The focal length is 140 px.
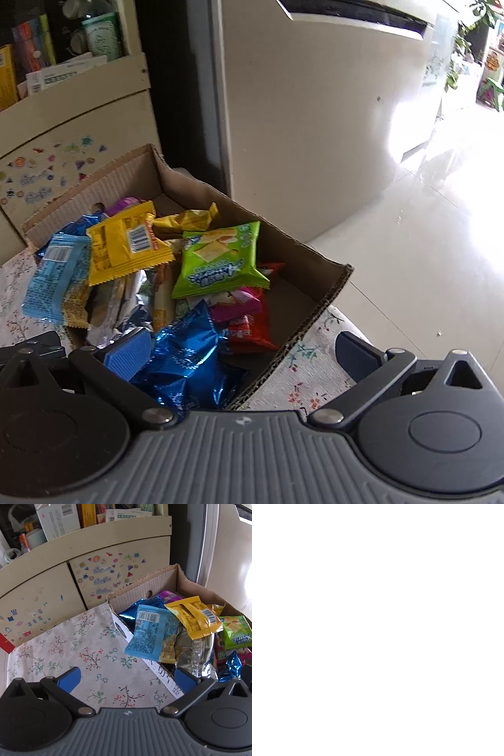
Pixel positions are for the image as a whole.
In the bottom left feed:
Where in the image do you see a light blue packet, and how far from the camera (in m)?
[153,633], 0.211 m

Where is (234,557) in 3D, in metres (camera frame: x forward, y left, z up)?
(0.312, -0.336, 0.230)

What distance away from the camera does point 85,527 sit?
24.2 cm

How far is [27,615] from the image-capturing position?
314 mm

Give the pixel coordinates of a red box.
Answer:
(0, 639)

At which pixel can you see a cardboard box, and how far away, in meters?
[170, 580], 0.330 meters

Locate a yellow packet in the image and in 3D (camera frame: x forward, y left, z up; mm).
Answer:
[195, 618], at (196, -103, 17)

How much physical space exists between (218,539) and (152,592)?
0.755 feet

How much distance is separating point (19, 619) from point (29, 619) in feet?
0.100

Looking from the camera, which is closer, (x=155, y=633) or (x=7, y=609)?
(x=155, y=633)

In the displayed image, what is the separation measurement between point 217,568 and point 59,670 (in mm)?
489

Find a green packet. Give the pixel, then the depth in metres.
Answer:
(238, 631), 0.188 metres

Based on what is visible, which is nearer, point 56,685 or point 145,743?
point 145,743

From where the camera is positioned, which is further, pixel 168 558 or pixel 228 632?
pixel 168 558

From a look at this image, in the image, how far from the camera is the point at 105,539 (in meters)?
0.272

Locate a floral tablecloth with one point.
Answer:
(75, 644)

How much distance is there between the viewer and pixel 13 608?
0.920 ft

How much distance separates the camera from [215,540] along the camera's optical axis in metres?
0.256

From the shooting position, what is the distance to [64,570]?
28.5cm

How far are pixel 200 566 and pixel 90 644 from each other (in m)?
0.377

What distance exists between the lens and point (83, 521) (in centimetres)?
24.4

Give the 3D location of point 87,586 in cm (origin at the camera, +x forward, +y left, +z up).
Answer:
(34.1, 9.7, 10.8)

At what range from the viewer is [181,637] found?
20.3 centimetres
